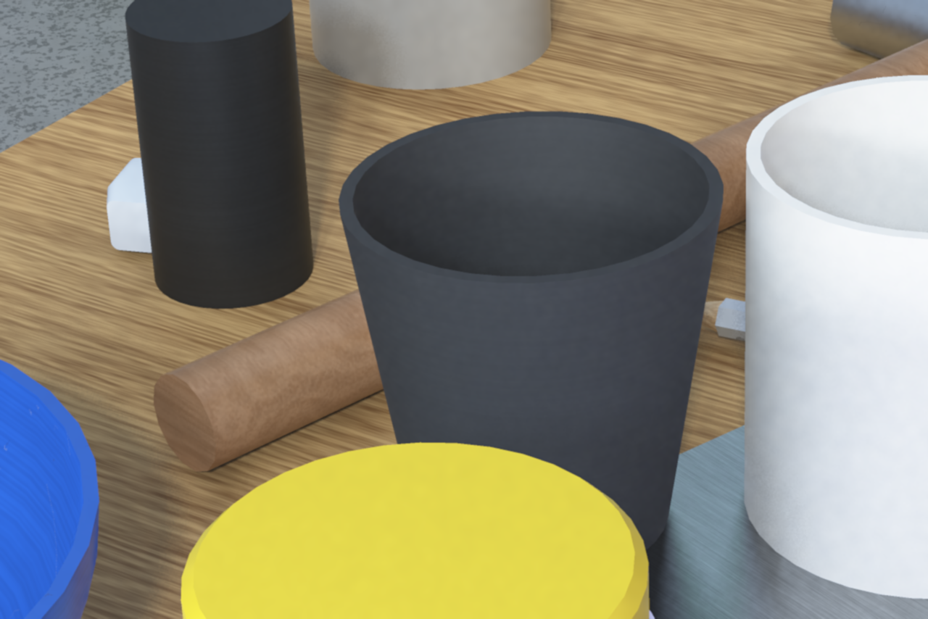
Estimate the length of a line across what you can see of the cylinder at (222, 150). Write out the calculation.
Actual size ≈ 4.2 cm
Opposite edges: (140, 157), (303, 144)
Size in the image = √((303 − 140)² + (157 − 144)²) = 164 px
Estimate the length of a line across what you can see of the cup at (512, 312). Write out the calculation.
Actual size ≈ 7.3 cm
Opposite edges: (358, 286), (697, 345)
Size in the image = √((697 − 358)² + (345 − 286)²) = 344 px
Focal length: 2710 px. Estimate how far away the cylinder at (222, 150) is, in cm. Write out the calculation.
Depth = focal length × actual size / size in the image = 2710 × 4.2 / 164 = 69.4 cm
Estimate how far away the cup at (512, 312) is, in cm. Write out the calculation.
Depth = focal length × actual size / size in the image = 2710 × 7.3 / 344 = 57.5 cm
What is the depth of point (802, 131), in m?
0.60
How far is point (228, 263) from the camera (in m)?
0.70
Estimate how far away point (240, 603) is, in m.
0.40
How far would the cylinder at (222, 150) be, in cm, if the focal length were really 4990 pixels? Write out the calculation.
Depth = focal length × actual size / size in the image = 4990 × 4.2 / 164 = 127.8 cm
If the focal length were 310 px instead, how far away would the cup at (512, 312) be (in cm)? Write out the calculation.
Depth = focal length × actual size / size in the image = 310 × 7.3 / 344 = 6.6 cm
